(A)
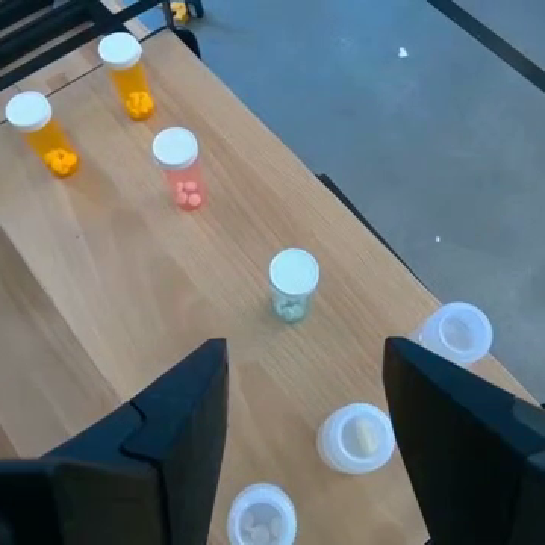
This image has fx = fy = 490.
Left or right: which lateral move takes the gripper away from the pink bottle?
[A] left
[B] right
B
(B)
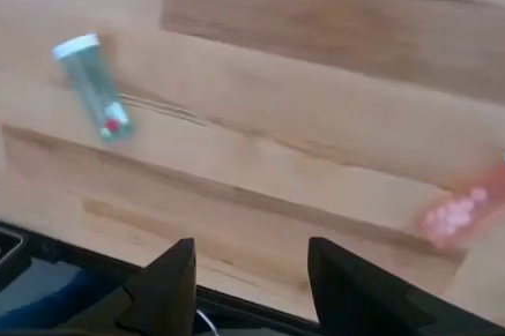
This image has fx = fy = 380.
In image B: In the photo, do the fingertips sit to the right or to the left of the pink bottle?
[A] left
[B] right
A
